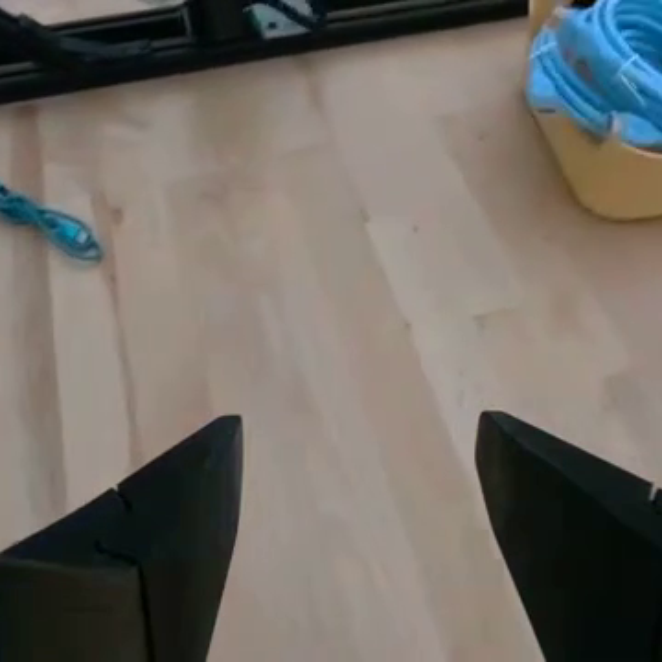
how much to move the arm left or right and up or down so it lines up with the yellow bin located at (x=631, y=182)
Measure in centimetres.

Right 22.0 cm; up 1.0 cm.

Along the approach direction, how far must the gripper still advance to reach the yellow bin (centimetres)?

33.0 cm.

